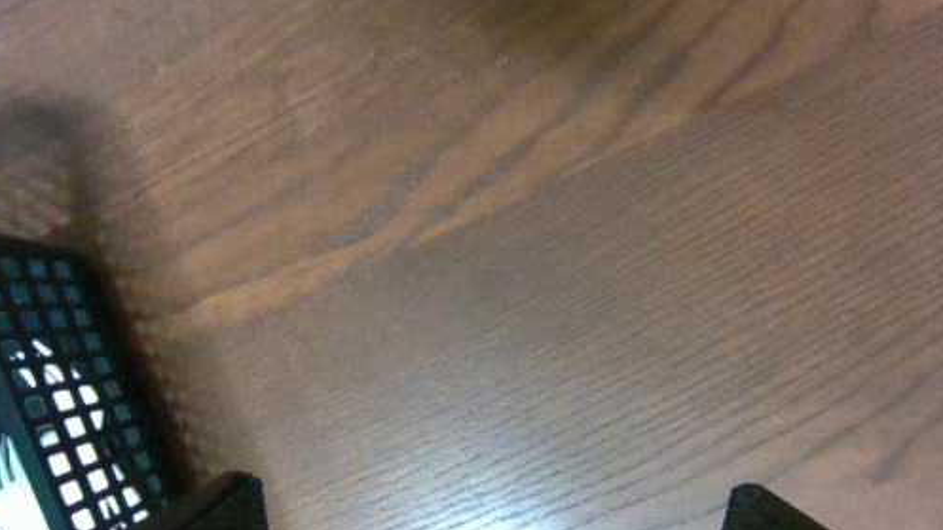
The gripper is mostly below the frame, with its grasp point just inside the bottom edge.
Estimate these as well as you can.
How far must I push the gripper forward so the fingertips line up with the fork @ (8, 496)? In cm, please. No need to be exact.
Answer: 16 centimetres
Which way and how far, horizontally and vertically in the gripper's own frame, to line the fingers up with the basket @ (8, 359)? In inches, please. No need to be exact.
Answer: left by 7 inches and down by 2 inches
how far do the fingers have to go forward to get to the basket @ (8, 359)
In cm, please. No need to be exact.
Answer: 13 centimetres
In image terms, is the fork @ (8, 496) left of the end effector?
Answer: yes
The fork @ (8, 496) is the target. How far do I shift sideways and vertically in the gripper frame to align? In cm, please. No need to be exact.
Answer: left by 24 centimetres and down by 14 centimetres
